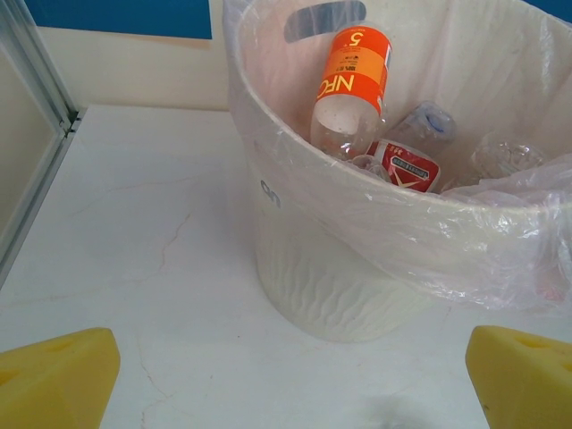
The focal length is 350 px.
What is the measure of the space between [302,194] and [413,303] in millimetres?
144

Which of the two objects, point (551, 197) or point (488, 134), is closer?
point (551, 197)

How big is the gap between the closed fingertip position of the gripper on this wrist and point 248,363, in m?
0.33

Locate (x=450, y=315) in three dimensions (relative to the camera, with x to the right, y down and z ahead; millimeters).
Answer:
(207, 127, 441)

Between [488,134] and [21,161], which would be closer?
[488,134]

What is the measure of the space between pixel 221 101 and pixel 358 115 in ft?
1.25

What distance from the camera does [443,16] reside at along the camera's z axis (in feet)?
1.05

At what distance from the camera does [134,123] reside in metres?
0.59

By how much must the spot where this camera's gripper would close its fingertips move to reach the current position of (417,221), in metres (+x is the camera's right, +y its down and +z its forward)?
(0.058, -0.032, 0.066)

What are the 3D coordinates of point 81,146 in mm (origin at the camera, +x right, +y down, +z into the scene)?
(-324, -108, 551)

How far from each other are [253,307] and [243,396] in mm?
98

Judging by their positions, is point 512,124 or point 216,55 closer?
point 512,124

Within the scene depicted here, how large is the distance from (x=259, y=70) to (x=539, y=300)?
245mm

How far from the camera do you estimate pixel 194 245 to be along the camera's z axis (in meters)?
0.47

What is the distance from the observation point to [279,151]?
0.593 ft

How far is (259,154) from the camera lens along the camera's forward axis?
20.1 centimetres

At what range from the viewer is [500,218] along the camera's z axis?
6.06 inches

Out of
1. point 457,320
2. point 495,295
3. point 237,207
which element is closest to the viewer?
point 495,295

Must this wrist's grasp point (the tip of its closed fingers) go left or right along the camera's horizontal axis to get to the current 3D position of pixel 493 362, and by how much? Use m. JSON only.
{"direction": "right", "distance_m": 0.048}

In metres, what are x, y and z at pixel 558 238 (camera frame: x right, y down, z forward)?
(0.124, 0.011, 0.158)

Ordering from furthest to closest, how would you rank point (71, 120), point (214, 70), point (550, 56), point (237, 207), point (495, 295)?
point (71, 120)
point (214, 70)
point (237, 207)
point (550, 56)
point (495, 295)

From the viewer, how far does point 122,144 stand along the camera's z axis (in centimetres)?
56.0

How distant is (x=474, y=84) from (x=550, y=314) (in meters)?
0.24

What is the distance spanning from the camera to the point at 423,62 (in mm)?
353

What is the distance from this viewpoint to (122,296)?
419 mm

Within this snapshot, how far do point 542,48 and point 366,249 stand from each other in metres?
0.24

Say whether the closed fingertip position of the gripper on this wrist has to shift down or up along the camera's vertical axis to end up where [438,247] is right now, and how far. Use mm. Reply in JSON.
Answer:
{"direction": "up", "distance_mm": 19}
